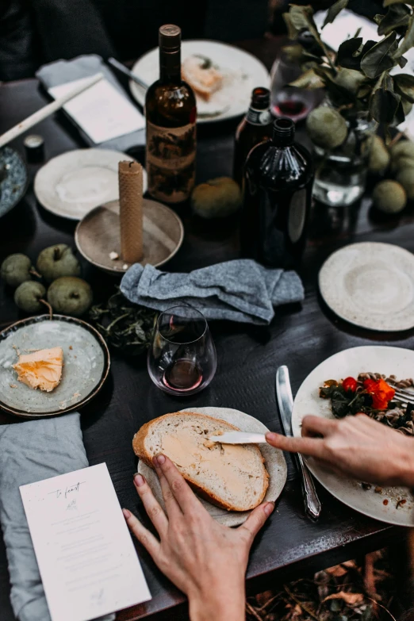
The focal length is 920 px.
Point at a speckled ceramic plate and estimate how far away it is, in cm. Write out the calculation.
Location: (265, 449)
Opposite edges: (149, 484), (282, 454)
Size in pixels = sqrt((282 - 149)**2 + (484 - 454)**2) = 136 px
Actual size ~ 15.6 cm
Depth = focal length * actual size / size in pixels = 920 * 15.6 / 136 = 105.5 cm
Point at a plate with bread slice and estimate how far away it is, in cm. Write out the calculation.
Location: (213, 461)
Opposite edges: (140, 429), (281, 489)
Size in pixels = sqrt((281 - 140)**2 + (489 - 429)**2) = 153 px
Actual size ~ 17.4 cm
Depth = focal length * actual size / size in pixels = 920 * 17.4 / 153 = 104.6 cm
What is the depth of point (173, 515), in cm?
98.6
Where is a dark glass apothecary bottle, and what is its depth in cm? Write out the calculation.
Location: (277, 199)
Opposite edges: (272, 266), (283, 118)
Size in pixels = sqrt((283 - 272)**2 + (266 - 118)**2) = 148 px
Actual size ~ 19.4 cm
Depth = focal length * actual size / size in pixels = 920 * 19.4 / 148 = 120.6 cm
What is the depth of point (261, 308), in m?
1.203
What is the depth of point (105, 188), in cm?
137.0
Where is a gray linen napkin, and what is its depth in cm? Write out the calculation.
Location: (216, 290)
Opposite edges: (120, 285), (303, 293)
Size in pixels = sqrt((303 - 120)**2 + (293 - 285)**2) = 183 px
Actual size ~ 24.0 cm
Depth = focal length * actual size / size in pixels = 920 * 24.0 / 183 = 120.7 cm
